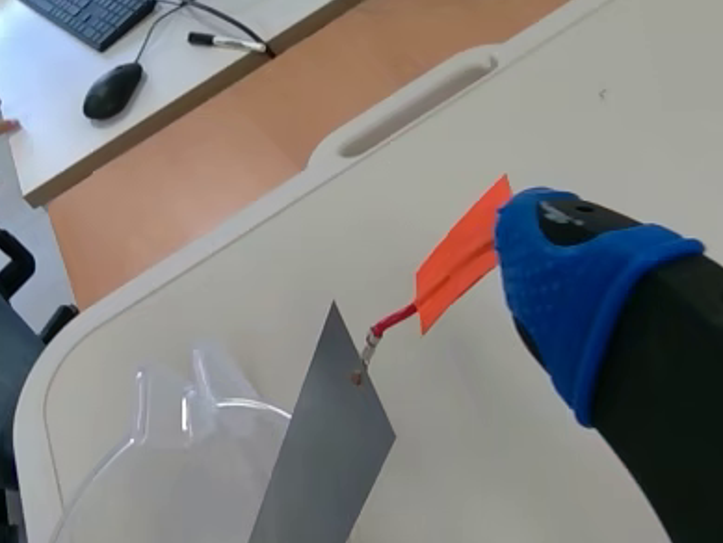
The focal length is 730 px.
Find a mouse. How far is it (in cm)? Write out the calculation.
Pixel: (112, 90)
Endpoints: (88, 118), (140, 65)
Apparent size = sqrt((140 - 88)^2 + (118 - 65)^2) = 74 px
True size: about 9.9 cm
Depth = focal length * true size / apparent size = 730 * 9.9 / 74 = 97.7 cm
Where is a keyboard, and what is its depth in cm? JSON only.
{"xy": [88, 4], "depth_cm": 115.0}
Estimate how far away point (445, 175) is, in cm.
36.8
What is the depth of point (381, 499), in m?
0.280
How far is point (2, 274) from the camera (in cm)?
140.8
